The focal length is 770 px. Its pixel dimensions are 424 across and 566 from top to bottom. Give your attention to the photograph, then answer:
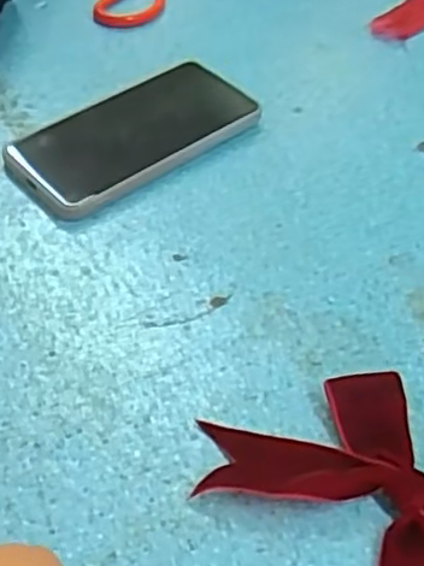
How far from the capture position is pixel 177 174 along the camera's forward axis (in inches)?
19.05

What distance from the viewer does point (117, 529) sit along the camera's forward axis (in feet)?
1.093

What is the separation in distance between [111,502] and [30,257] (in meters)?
0.156

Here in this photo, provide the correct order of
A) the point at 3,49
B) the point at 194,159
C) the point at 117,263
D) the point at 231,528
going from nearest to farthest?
the point at 231,528 → the point at 117,263 → the point at 194,159 → the point at 3,49

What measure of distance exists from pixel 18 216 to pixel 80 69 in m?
0.154

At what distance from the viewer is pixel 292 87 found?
1.849 feet

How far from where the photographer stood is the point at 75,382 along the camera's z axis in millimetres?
380

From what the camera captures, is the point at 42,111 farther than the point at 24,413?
Yes

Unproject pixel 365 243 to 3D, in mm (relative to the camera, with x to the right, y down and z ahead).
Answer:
(90, -23, 461)

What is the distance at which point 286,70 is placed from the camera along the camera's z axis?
0.579 m

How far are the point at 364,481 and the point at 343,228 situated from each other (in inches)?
6.75

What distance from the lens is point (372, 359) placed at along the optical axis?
0.405 metres

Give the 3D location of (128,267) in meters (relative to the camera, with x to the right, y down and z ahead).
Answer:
(-0.047, -0.009, 0.434)

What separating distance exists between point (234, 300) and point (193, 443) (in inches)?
3.61

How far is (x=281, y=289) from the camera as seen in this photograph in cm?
43.2

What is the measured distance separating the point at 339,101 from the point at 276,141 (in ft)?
0.222

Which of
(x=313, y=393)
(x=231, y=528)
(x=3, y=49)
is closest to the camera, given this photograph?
(x=231, y=528)

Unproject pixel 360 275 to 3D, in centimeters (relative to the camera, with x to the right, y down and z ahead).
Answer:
(8.4, -0.5, 44.5)

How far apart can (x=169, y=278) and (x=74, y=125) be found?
0.454 feet

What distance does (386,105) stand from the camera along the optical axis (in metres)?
0.550

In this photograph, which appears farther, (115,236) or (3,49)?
(3,49)

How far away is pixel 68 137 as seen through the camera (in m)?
0.492
